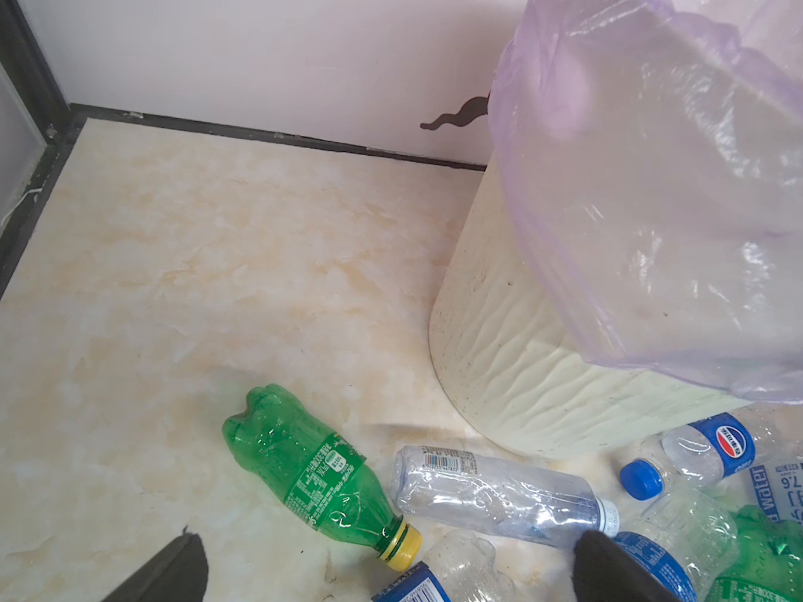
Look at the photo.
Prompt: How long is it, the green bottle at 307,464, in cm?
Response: 15.7 cm.

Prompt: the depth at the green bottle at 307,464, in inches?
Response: 10.9 in.

